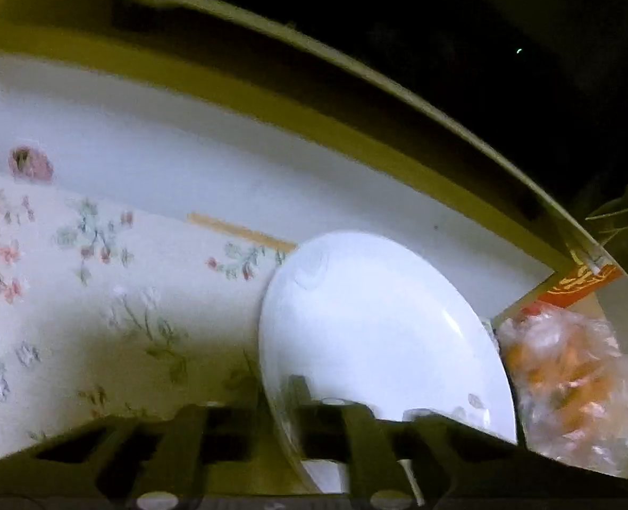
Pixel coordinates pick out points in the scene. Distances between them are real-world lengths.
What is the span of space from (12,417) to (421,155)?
0.236 metres

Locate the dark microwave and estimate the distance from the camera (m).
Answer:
(490, 40), 0.113 m

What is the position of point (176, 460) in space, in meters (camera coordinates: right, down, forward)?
(-0.026, 0.040, 0.066)

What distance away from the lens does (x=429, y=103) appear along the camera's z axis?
0.454ft

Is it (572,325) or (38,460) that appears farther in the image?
(572,325)

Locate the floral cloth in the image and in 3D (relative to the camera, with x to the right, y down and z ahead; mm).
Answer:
(11, 305), at (-122, 18, 125)

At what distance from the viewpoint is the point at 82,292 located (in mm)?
148

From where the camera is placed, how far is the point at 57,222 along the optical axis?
15.8 centimetres

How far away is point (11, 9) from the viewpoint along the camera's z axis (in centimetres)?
12.5

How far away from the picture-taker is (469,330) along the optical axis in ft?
0.786

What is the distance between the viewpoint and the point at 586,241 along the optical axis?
299 millimetres

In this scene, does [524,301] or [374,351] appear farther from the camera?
[524,301]

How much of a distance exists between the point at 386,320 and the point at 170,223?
0.428ft

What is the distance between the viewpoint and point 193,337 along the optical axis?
165 millimetres

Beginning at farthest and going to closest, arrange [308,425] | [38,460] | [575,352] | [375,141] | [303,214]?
1. [575,352]
2. [303,214]
3. [375,141]
4. [308,425]
5. [38,460]

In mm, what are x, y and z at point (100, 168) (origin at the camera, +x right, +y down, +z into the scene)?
(-114, -50, 189)

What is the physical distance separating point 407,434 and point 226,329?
11.1 centimetres

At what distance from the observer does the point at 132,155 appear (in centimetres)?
18.8

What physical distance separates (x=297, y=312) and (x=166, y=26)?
0.161 meters
